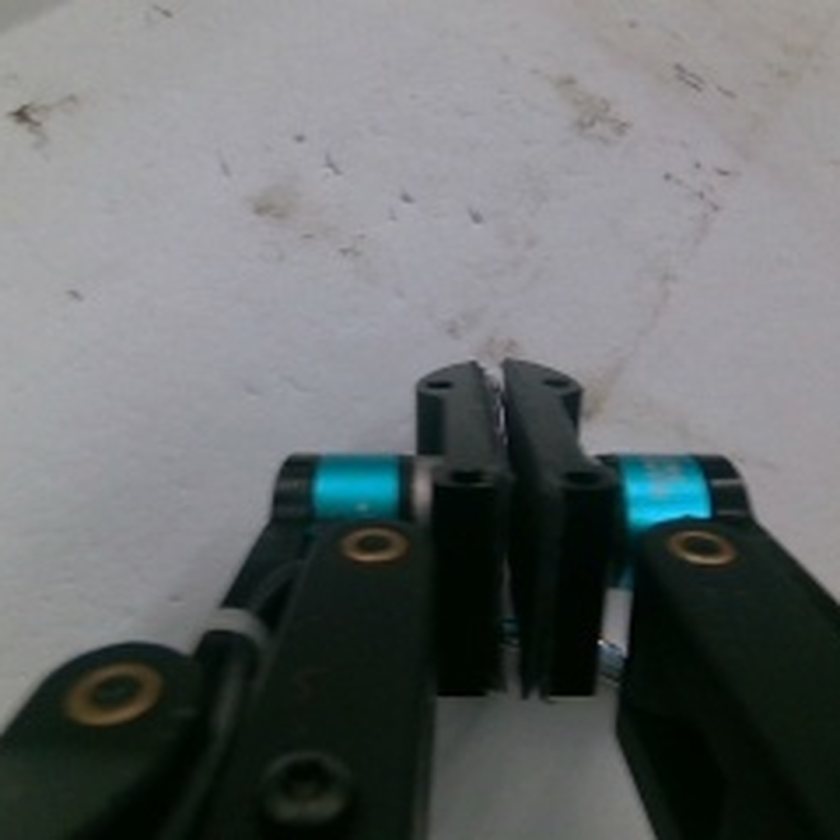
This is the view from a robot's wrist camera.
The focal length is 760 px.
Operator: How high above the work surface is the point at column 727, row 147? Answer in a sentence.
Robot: It's 0.000 meters up.
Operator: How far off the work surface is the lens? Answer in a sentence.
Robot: It's 0.113 meters up.
